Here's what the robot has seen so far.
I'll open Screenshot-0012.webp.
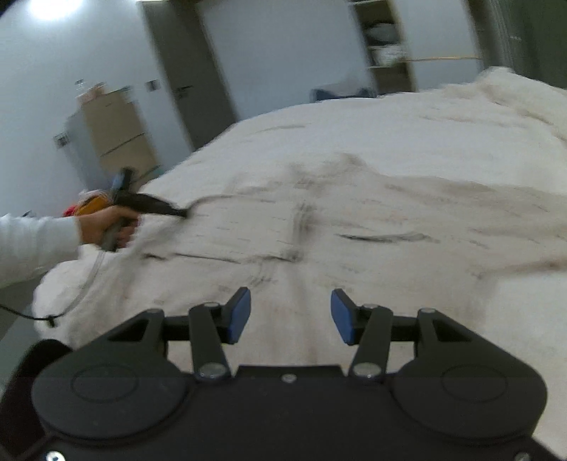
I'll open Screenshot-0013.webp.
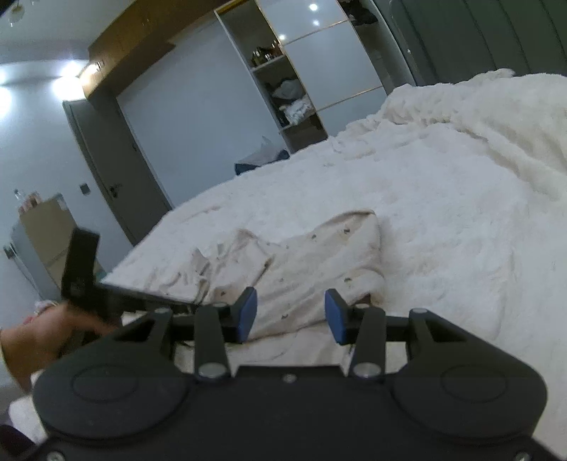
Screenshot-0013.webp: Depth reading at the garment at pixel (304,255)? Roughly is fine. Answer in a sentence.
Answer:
The range from the camera to the garment at pixel (304,255) is 34 centimeters.
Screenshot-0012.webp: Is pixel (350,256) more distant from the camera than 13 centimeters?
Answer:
yes
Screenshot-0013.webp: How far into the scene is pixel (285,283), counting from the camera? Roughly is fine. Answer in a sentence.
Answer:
The camera depth at pixel (285,283) is 31 centimeters.
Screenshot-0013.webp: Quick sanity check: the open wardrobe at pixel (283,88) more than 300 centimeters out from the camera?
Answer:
no
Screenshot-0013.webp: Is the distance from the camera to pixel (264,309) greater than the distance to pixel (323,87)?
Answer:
no
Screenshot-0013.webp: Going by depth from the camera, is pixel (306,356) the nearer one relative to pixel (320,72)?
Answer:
yes
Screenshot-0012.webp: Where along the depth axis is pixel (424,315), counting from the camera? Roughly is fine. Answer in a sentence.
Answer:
The camera is separated from pixel (424,315) by 8 centimeters.
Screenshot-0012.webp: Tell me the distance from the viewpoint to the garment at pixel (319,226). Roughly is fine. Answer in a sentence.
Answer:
The garment at pixel (319,226) lies at roughly 39 centimeters from the camera.
